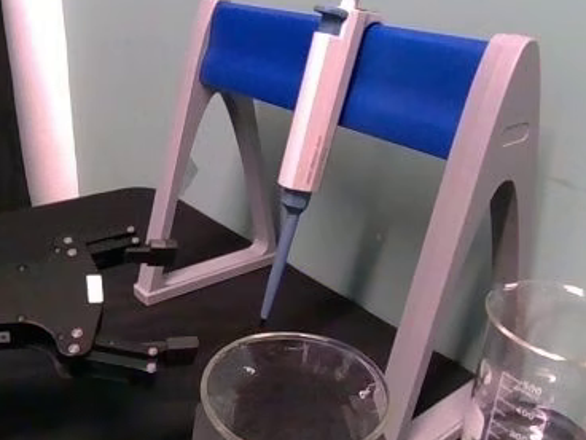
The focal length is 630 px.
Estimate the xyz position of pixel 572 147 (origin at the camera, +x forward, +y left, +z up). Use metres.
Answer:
(0.417, -0.181, 0.047)

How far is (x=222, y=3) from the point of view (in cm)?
51.0

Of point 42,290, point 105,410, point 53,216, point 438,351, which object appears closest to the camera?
point 42,290

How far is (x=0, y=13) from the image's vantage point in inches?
36.08

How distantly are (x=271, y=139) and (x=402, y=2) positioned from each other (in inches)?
8.23

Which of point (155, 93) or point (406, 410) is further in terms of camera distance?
point (155, 93)

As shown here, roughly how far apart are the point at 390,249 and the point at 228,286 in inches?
6.45

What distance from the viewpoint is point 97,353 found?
33.2 cm

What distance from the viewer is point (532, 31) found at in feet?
1.374

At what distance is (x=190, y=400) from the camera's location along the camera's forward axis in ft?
1.496

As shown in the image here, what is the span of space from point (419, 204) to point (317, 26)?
178mm

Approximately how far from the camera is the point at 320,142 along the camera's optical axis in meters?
0.406

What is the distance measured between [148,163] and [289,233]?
0.497 metres

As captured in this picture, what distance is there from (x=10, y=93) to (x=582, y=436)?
0.915 m

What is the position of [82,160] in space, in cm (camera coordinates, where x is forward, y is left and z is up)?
(106.0, 36.3, 10.3)

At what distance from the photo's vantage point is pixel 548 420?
36.2 cm

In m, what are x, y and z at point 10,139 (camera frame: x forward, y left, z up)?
(0.984, 0.456, 0.130)

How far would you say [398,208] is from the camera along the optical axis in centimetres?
54.5

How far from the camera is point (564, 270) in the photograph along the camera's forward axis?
0.440 metres

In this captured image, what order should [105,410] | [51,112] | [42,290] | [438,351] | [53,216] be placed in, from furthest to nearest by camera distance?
[51,112] > [53,216] > [438,351] > [105,410] > [42,290]

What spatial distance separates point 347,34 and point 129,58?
1.767 feet

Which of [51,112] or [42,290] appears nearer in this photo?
[42,290]

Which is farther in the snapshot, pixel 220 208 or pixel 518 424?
pixel 220 208
